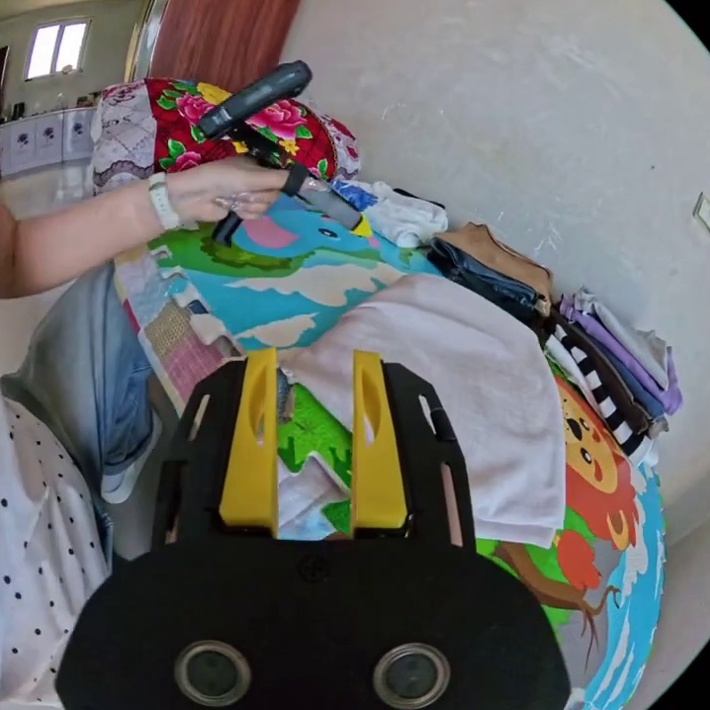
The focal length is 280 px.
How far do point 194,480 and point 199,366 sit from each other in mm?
225

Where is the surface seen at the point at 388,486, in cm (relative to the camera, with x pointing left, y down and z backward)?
(-0.9, 3.4, -6.8)

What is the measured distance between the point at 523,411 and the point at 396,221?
0.58 meters

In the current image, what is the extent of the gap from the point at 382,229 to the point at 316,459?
0.64m

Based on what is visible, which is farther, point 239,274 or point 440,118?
point 440,118

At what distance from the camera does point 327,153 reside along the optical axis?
83.9 cm

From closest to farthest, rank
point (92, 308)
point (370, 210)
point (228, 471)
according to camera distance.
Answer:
point (228, 471) → point (92, 308) → point (370, 210)

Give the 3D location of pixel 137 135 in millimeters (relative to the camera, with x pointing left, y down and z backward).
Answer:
(485, -522, -394)

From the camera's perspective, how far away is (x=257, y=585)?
0.04 metres

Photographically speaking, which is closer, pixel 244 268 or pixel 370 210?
pixel 244 268

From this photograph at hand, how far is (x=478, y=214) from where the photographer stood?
0.86m

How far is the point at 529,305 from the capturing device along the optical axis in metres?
0.59

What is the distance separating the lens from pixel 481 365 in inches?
11.93

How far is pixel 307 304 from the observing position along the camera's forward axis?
13.16 inches

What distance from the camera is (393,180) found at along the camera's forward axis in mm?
987

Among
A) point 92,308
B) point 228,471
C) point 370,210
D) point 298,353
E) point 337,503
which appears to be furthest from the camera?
point 370,210

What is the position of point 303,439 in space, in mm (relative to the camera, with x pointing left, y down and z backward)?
(39, 65, -205)

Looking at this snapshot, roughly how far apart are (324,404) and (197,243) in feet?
1.08

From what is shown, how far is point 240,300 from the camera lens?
0.30m

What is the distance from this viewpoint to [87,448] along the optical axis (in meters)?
0.26

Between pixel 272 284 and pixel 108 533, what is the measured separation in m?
0.38

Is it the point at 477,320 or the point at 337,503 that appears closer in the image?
the point at 337,503

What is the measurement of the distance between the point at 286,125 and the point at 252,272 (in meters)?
0.78
